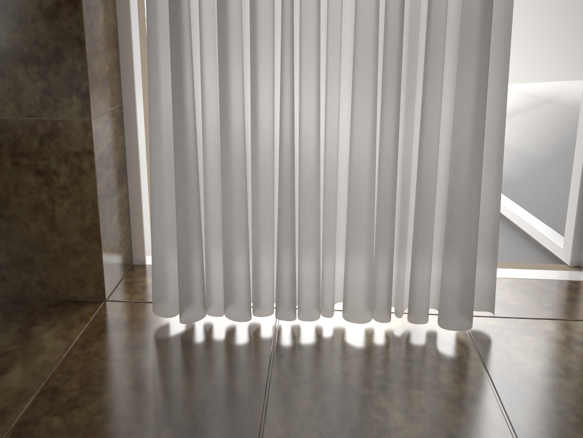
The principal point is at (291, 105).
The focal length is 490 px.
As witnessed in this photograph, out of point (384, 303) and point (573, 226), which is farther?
point (573, 226)

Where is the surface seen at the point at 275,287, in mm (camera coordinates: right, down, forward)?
(-29, 330, 893)

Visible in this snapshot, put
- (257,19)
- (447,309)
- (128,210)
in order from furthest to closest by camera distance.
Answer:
(128,210) → (447,309) → (257,19)

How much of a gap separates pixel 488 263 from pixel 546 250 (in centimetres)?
45

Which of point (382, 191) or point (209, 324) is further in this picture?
point (209, 324)

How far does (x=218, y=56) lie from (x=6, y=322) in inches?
24.2

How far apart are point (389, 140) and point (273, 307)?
0.36 m

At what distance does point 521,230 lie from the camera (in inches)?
51.3

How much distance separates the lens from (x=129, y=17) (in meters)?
0.97

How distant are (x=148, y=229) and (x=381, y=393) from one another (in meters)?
0.60

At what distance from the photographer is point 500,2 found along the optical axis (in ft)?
2.53

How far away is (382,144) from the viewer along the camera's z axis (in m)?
0.79

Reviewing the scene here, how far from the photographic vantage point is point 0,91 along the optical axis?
2.85 feet

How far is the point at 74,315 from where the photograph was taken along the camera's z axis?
0.90m

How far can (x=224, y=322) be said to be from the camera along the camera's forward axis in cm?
88

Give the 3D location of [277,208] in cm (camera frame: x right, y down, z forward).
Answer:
(-2, 18, 86)

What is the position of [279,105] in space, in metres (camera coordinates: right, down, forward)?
(-0.02, 0.00, 0.79)

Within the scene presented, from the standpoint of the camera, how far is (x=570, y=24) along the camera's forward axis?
1.08 meters

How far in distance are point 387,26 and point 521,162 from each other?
0.74 m

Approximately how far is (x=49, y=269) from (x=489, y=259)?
31.8 inches

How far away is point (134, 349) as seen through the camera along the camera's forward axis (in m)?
0.81

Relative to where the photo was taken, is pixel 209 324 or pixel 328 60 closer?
pixel 328 60

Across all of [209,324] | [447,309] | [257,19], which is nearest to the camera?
[257,19]
